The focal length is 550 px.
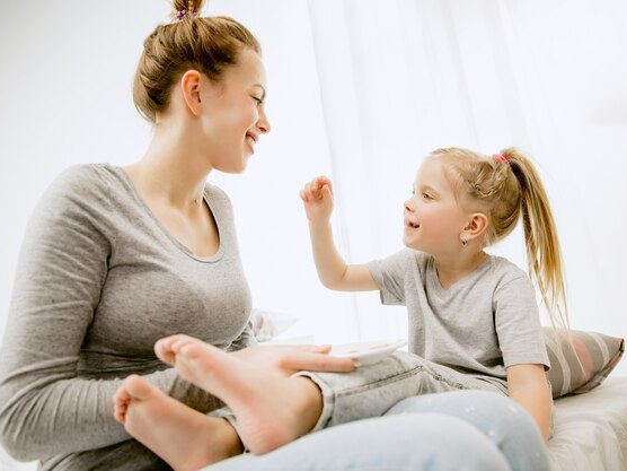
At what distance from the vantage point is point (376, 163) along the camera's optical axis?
222 centimetres

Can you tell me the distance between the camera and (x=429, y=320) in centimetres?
125

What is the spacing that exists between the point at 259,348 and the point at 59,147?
1760 millimetres

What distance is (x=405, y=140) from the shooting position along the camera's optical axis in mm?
2177

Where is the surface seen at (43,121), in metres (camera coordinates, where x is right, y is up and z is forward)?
(-1.10, 0.46, 2.23)

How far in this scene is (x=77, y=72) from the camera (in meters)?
2.27

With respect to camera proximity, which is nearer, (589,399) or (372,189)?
(589,399)

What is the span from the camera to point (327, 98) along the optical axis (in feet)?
7.62

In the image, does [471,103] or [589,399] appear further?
[471,103]

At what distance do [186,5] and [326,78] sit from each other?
123 centimetres

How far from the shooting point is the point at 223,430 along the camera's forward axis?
750mm

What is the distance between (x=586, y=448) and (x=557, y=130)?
3.78 ft

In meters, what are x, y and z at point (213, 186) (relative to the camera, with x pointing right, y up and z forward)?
(-0.23, 0.11, 1.28)

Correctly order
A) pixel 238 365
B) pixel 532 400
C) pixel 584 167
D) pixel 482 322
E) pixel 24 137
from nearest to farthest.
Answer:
pixel 238 365 < pixel 532 400 < pixel 482 322 < pixel 584 167 < pixel 24 137

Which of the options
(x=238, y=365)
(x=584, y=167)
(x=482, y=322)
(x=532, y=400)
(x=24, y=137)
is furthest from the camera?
(x=24, y=137)

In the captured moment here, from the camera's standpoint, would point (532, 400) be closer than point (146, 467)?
No

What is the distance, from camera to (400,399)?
843 millimetres

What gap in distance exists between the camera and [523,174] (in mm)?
1333

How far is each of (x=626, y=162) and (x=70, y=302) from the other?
1.66m

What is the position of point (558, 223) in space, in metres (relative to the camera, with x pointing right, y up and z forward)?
(0.79, 0.04, 1.80)

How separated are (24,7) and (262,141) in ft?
3.64

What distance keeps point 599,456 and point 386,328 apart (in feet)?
3.95

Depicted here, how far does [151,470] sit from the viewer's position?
31.3 inches
